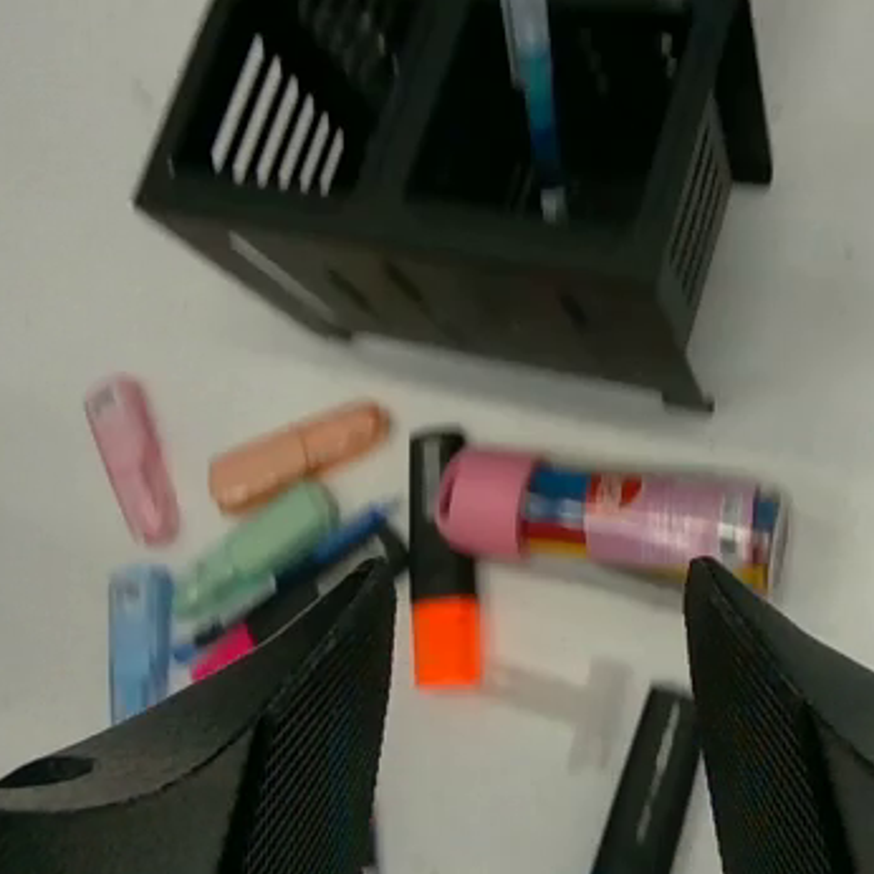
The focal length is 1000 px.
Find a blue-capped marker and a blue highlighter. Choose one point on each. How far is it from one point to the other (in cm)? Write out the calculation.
Blue-capped marker: pixel (140, 587), depth ~ 43.4 cm
Blue highlighter: pixel (635, 862), depth ~ 34.8 cm
Difference across the image ~ 22.6 cm
Depth difference = 43.4 - 34.8 = 8.6 cm
Distance = sqrt(difference across the image**2 + depth difference**2) = sqrt(22.6**2 + 8.6**2) = 24.2 cm
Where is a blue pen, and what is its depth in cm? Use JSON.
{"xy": [365, 524], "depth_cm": 41.9}
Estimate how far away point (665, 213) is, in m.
0.281
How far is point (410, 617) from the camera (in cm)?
41.1
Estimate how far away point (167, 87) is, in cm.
52.3
